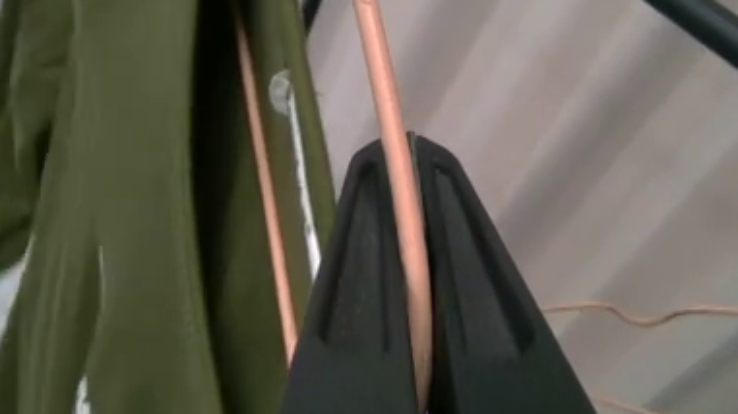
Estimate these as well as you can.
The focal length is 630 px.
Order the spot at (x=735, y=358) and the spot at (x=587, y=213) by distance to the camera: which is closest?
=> Of the spot at (x=735, y=358) and the spot at (x=587, y=213), nearest the camera position is the spot at (x=735, y=358).
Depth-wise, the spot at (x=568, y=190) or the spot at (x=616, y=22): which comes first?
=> Comparing the spot at (x=568, y=190) with the spot at (x=616, y=22), the nearer to the camera is the spot at (x=616, y=22).
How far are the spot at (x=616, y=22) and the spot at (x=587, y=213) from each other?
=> distance from the spot at (x=616, y=22) to the spot at (x=587, y=213) is roughly 35.5 cm
